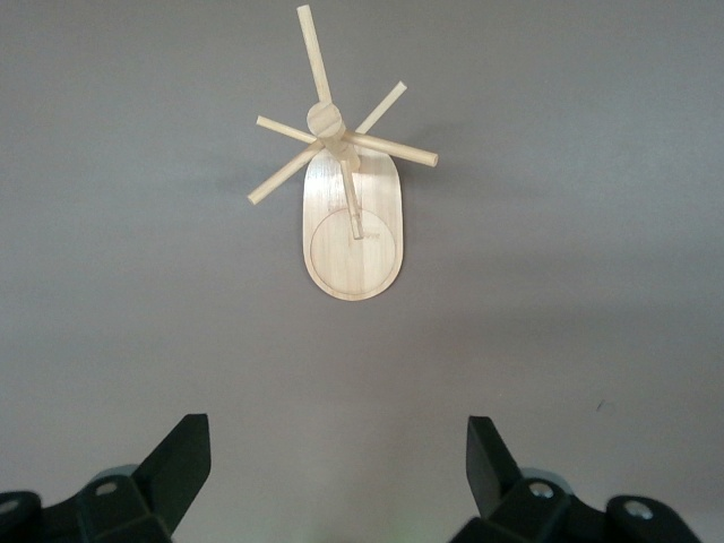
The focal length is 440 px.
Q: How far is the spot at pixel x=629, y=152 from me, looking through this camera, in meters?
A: 0.584 meters
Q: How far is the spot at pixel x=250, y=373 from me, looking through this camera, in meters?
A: 0.646 meters
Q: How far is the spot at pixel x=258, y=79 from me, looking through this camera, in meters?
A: 0.584 meters
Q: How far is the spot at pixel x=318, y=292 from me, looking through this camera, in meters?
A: 0.625 meters
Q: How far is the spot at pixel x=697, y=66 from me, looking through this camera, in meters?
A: 0.566 meters
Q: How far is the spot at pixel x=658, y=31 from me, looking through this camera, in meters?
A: 0.561 meters
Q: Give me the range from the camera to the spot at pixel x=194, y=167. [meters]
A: 0.604 meters
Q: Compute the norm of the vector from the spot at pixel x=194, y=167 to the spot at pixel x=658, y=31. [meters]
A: 0.639 meters
